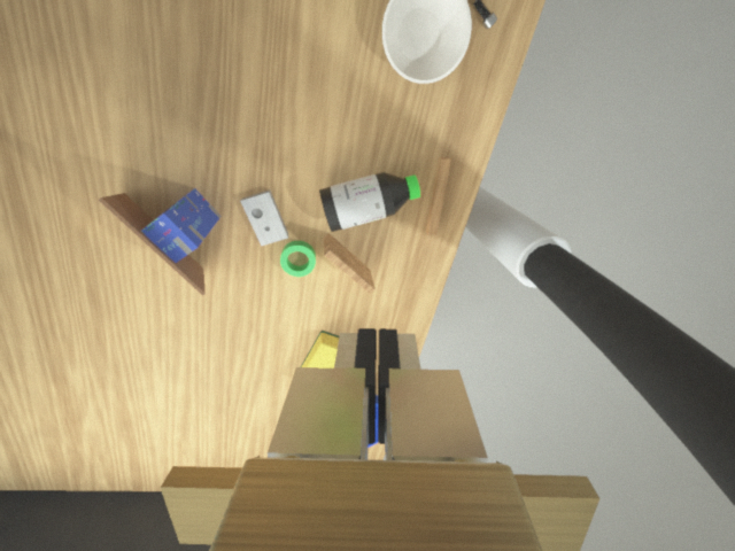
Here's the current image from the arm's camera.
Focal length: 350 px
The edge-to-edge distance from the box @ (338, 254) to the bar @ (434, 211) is 0.102 meters.
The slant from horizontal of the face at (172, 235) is 0 deg.
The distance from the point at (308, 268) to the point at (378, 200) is 0.149 meters.
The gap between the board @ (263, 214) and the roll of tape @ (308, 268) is 0.011 meters.
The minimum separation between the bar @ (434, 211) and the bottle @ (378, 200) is 0.029 meters.
